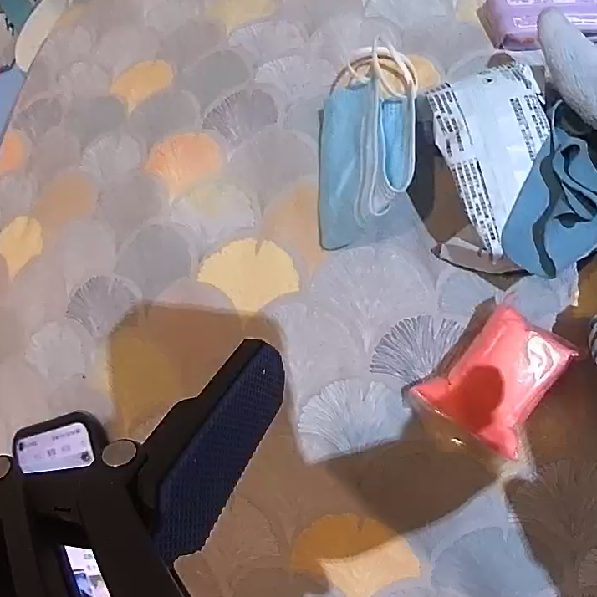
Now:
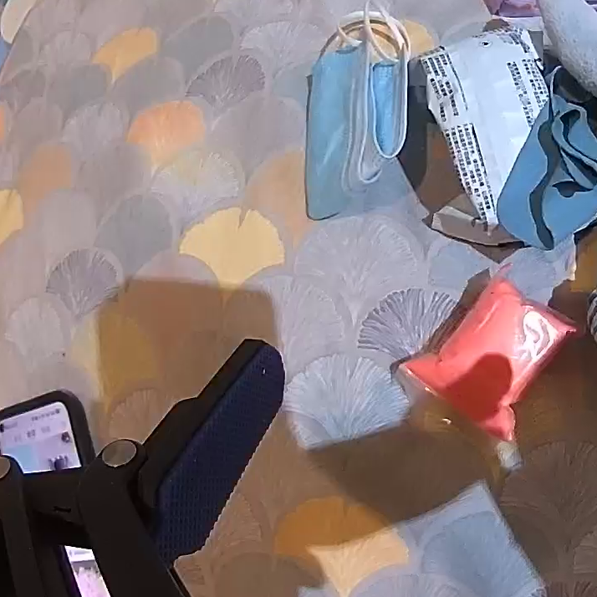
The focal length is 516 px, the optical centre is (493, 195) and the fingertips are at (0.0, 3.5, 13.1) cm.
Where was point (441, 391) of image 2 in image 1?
[451, 413]
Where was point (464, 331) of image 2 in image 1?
[471, 356]
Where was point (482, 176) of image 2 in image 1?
[487, 209]
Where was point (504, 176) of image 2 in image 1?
[508, 208]
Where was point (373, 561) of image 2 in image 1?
[386, 574]
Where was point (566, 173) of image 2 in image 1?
[567, 205]
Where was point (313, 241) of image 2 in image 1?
[327, 270]
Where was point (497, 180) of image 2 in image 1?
[501, 212]
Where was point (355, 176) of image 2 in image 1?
[366, 209]
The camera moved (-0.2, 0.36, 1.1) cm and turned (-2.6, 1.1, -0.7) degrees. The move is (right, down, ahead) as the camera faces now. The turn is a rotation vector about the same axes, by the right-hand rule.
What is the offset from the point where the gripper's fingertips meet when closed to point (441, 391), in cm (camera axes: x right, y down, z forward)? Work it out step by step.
In image 1: (451, 413)
Lens distortion: too large to triangulate
Depth by eye ≈ 19.7 cm
Right of the camera ≈ -2.1 cm
Down from the camera ≈ 7.9 cm
Offset = (right, down, depth) - fingertips = (-2.1, 7.9, 19.7) - (0.0, 3.5, 13.1) = (-2.1, 4.4, 6.6) cm
Would the fingertips close on that exact spot? no
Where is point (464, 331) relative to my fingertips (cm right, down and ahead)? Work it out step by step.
In image 1: (471, 356)
Lens distortion: small
Corrected for the turn = (471, 356) rotated by (2.6, -1.1, 0.7) degrees = (460, 330)
Parallax in x = 460 - 464 = -4 px, too small to triangulate
Depth by eye ≈ 20.0 cm
Right of the camera = (x - centre x) · depth / focal length = (464 - 493) · 20.0 / 516 = -1.1 cm
Down from the camera = (y - centre y) · depth / focal length = (331 - 195) · 20.0 / 516 = 5.3 cm
Offset = (right, down, depth) - fingertips = (-1.1, 5.3, 20.0) - (0.0, 3.5, 13.1) = (-1.1, 1.8, 6.9) cm
Would the fingertips close on that exact spot? no
